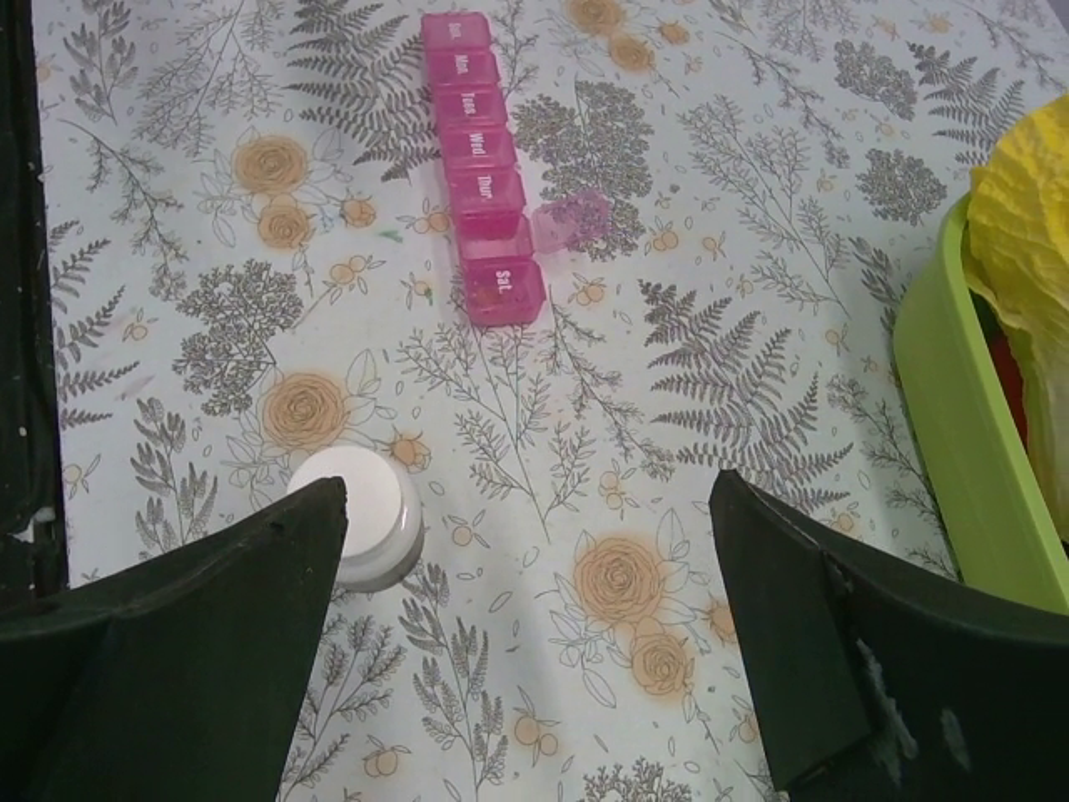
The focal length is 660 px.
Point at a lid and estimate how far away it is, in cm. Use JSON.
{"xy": [373, 502], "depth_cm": 22.1}
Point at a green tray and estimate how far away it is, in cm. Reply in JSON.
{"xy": [996, 517], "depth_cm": 28.5}
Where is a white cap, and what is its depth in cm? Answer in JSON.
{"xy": [385, 535], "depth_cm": 21.8}
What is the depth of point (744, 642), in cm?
12.8
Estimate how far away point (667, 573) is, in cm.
31.4
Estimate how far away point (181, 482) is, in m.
0.298
